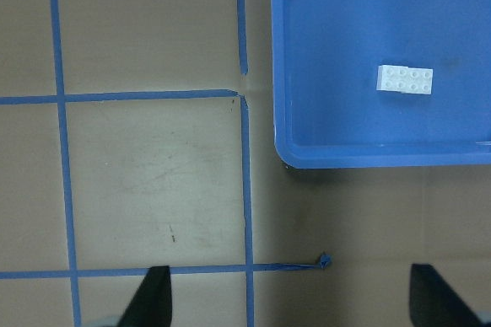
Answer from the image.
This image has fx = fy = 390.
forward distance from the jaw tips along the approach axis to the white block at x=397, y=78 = 34.6 cm
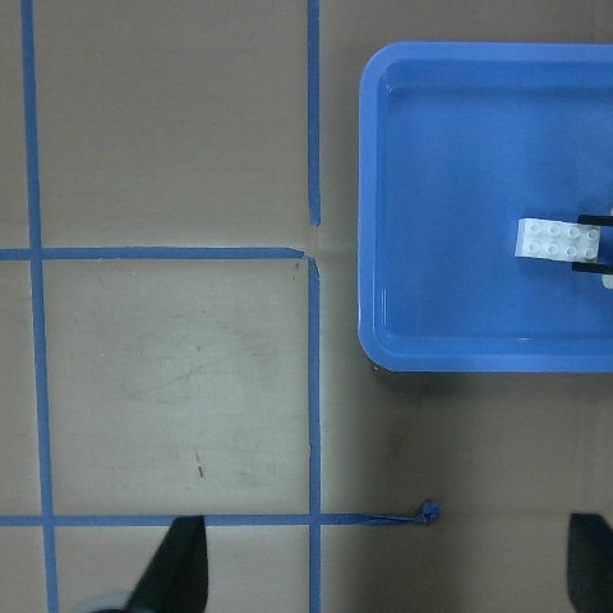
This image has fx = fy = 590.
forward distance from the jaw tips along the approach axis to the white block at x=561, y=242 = 34.5 cm
